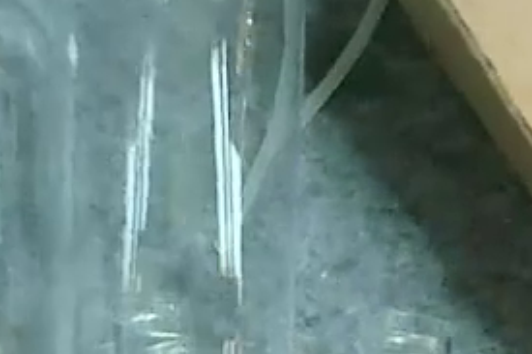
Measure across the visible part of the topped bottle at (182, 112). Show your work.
True span ≈ 4.5 cm
Endpoints: (69, 112), (299, 113)
Span in pixels = √((299 − 69)² + (113 − 112)²) = 230 px
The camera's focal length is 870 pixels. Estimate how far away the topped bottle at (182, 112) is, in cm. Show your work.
Depth = focal length × true span / span in pixels = 870 × 4.5 / 230 = 17.0 cm
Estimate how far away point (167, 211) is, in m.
0.174
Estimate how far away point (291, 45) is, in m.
0.169
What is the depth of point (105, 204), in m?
0.174
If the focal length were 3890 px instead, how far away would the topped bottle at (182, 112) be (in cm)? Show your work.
Depth = focal length × true span / span in pixels = 3890 × 4.5 / 230 = 76.1 cm
